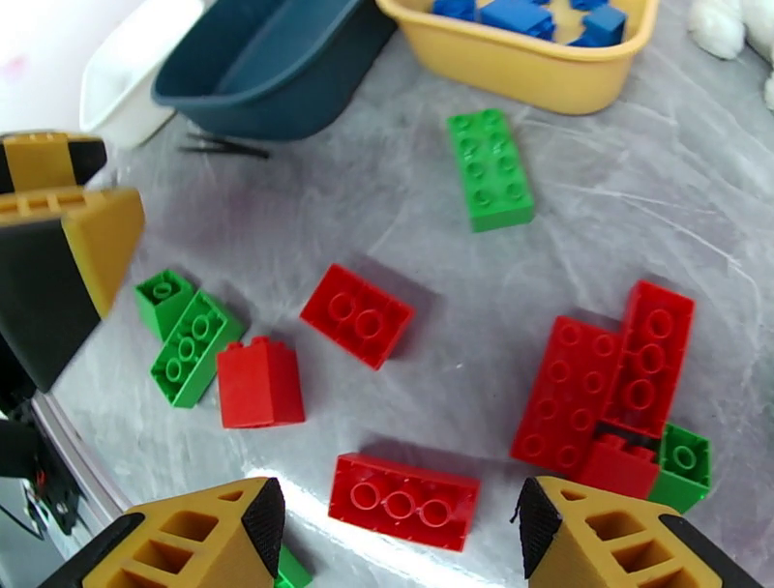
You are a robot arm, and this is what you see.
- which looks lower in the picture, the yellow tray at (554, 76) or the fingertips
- In the picture, the fingertips appear lower than the yellow tray at (554, 76).
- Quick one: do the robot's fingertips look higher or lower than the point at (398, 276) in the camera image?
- The robot's fingertips are lower in the camera image.
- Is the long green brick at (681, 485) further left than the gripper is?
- nope
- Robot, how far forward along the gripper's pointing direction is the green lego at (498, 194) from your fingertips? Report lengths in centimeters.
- About 13.1 centimeters along the axis.
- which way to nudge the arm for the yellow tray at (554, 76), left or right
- From what I can see, right.
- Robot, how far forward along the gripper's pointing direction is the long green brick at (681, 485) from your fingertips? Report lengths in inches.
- Around 0.6 inches to go.
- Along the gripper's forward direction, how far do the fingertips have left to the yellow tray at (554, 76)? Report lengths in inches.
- Close to 5.7 inches.
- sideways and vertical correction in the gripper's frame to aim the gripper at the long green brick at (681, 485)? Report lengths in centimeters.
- It's 11.6 centimeters to the right and 4.1 centimeters down in the gripper's frame.
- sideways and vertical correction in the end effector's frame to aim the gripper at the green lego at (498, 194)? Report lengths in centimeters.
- Aligning the claw with the green lego at (498, 194) in the gripper's own frame takes 4.7 centimeters to the right and 4.2 centimeters up.
